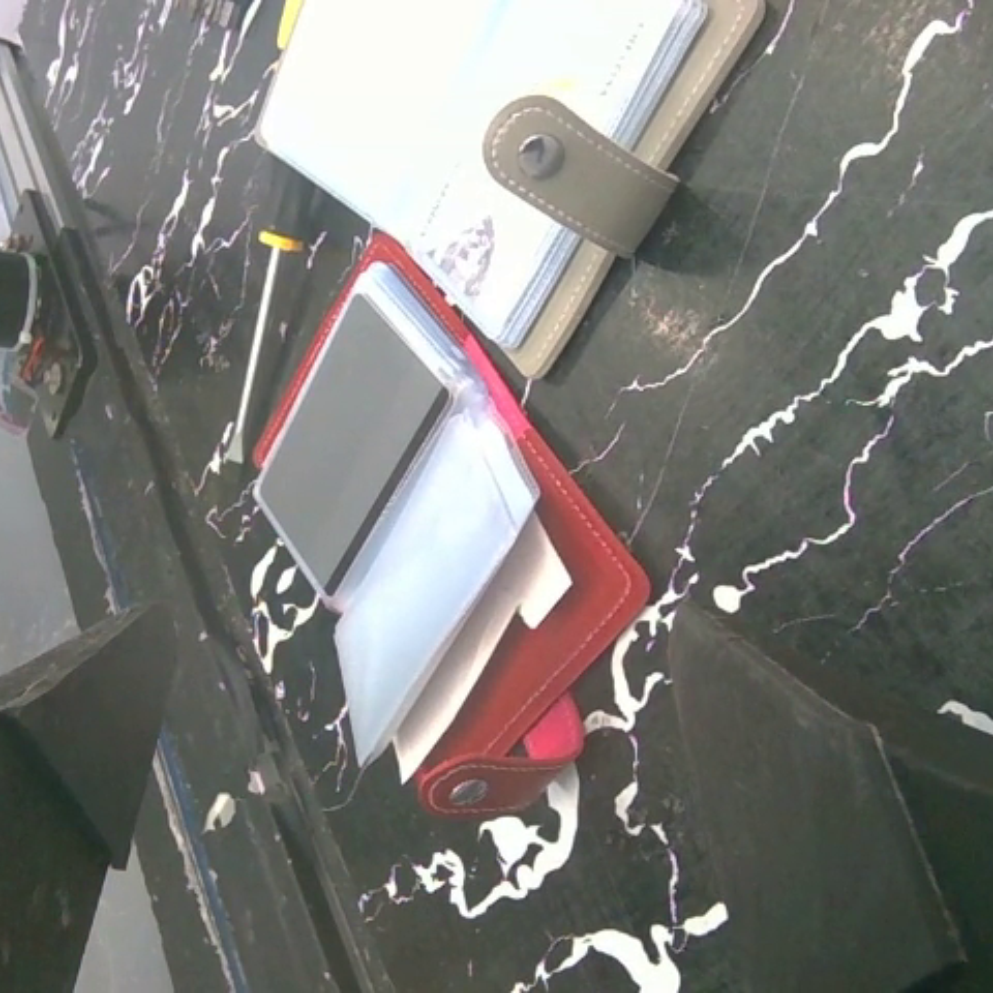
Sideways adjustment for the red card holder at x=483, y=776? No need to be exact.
About 2 centimetres right.
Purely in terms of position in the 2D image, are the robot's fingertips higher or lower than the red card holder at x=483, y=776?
In the 2D image, the robot's fingertips appear higher than the red card holder at x=483, y=776.
